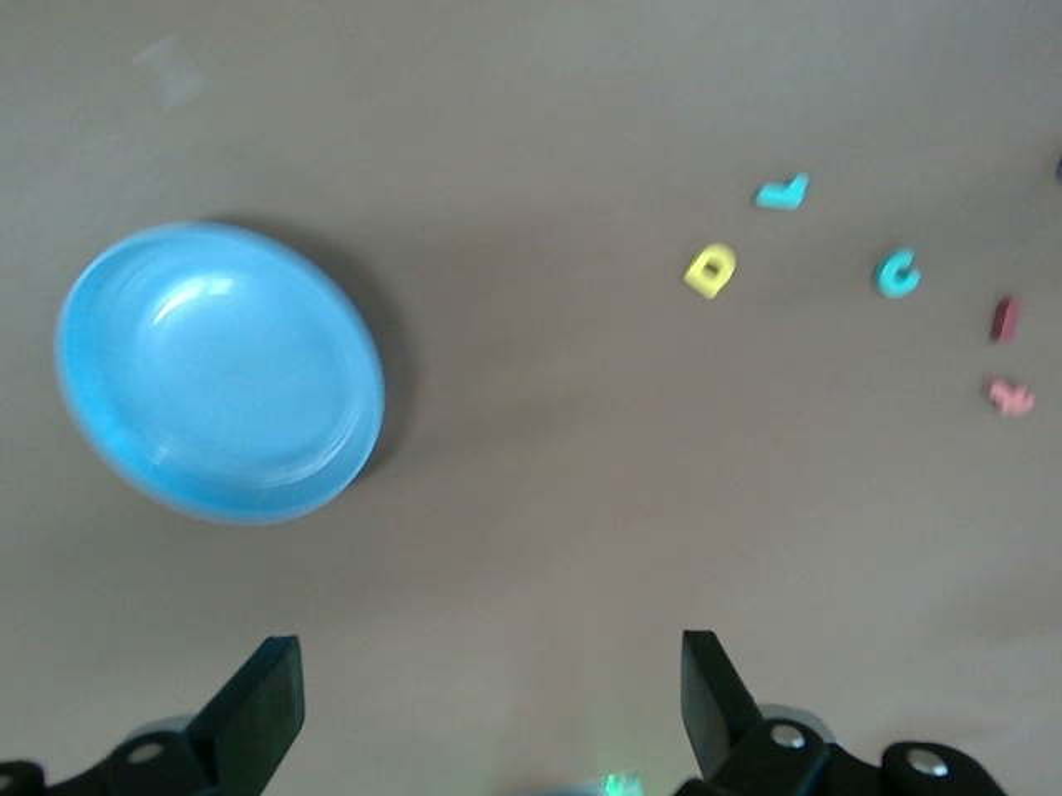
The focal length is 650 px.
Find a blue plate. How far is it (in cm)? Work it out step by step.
Position in the image: (219, 365)
Opposite edges: (80, 279), (361, 465)
Size in pixels = √((361 − 80)² + (465 − 279)²) = 337 px
Real size ≈ 19.5 cm
Distance = focal length × real size ÷ size in pixels = 650 × 19.5 ÷ 337 = 37.6 cm
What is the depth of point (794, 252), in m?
0.391
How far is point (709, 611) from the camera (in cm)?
51.0
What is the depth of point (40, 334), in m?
0.411
